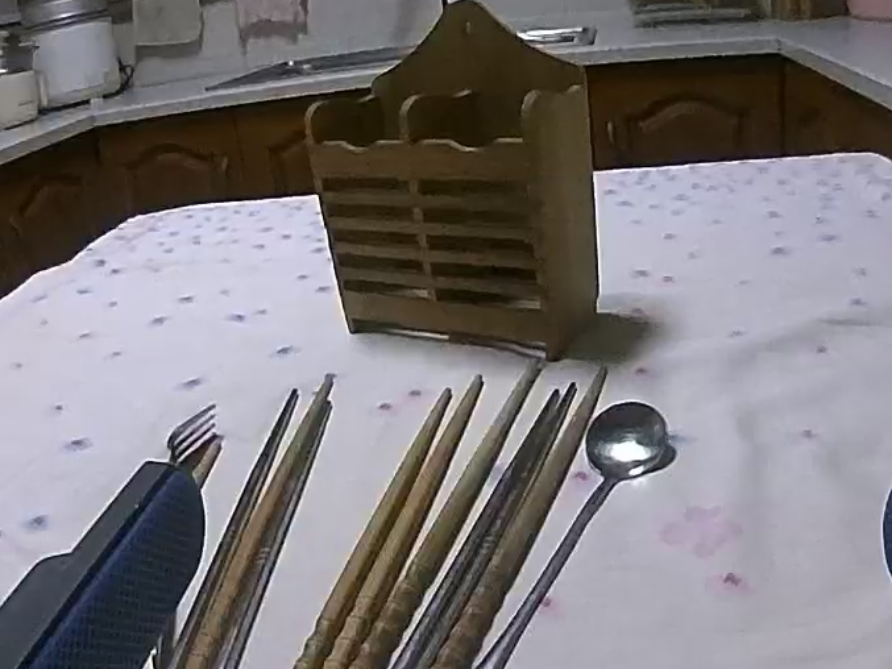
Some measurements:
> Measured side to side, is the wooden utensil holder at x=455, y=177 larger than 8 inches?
No
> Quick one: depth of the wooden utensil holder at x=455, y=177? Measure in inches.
Roughly 16.3 inches
